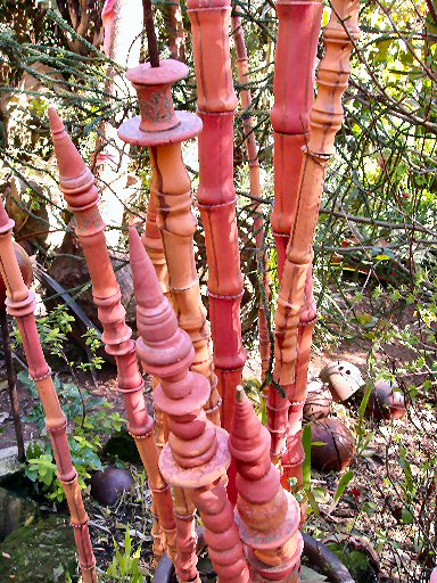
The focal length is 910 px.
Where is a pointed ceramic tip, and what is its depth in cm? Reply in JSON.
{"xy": [142, 272], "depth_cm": 183.7}
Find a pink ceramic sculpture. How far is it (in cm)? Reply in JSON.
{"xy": [110, 315], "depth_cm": 257.7}
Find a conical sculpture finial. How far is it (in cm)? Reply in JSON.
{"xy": [68, 158], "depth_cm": 221.6}
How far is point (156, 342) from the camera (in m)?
1.88
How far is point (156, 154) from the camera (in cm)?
206.6
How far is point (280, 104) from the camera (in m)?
2.36
